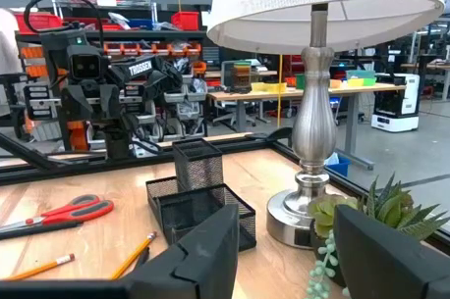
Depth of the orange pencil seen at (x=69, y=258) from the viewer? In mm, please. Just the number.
394
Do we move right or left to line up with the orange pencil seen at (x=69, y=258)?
left
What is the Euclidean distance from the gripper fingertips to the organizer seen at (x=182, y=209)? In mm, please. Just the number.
376
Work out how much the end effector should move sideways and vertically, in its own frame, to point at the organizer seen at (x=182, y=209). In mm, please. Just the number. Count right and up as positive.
[-117, -172]
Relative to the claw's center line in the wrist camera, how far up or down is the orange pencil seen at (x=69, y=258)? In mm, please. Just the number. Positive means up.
-196
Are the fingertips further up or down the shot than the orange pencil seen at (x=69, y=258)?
up
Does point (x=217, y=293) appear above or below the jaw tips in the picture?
below
